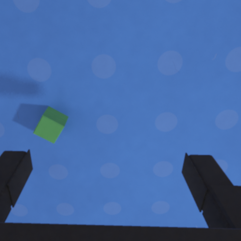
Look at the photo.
[request] Fingertips to the block at (50, 124): how far? Use a full sentence.
[reply] From the fingertips, the distance to the block at (50, 124) comes to 8.8 centimetres.
